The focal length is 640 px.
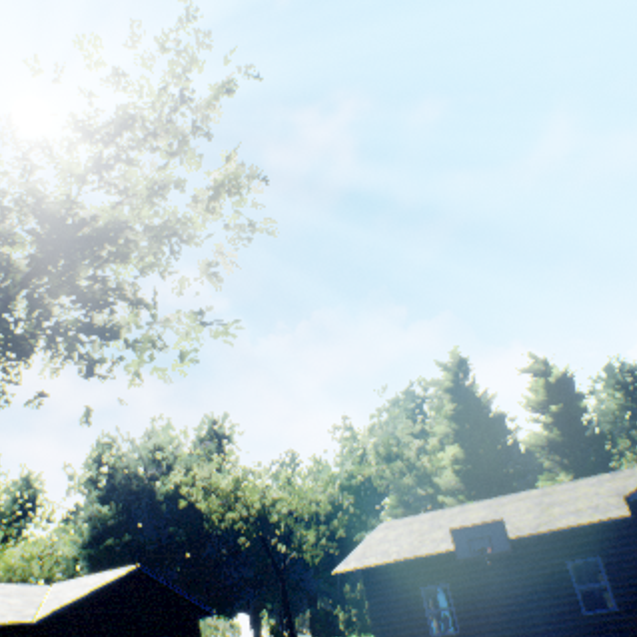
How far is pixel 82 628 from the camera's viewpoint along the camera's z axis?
26.8 metres

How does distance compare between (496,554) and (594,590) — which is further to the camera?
(594,590)

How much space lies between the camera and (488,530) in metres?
21.5

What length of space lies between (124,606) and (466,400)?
36908 millimetres

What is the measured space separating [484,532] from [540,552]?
7.20ft

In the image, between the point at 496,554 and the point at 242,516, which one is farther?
the point at 242,516

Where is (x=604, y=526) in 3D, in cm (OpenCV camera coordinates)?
(915, 674, 2152)

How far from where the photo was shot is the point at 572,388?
6102 centimetres

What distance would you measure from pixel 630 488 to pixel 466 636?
7664 mm

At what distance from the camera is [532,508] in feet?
80.0

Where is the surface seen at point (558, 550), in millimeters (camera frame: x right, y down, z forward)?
(7801, 7657, 21824)

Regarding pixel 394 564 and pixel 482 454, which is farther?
pixel 482 454

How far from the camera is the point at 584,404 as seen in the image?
203 ft

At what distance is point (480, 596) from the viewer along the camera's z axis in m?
22.3

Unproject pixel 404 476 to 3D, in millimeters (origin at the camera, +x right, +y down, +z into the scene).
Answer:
(10213, 19483, 79978)

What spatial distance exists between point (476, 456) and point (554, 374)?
11.1 m

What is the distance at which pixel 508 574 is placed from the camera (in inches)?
873

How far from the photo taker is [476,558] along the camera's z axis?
2278 centimetres

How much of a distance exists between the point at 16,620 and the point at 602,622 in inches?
803

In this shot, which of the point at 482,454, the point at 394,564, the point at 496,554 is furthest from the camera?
the point at 482,454

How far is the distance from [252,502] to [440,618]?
38740 mm

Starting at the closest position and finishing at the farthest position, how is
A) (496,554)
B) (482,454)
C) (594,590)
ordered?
(496,554)
(594,590)
(482,454)

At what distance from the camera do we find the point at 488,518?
2478cm
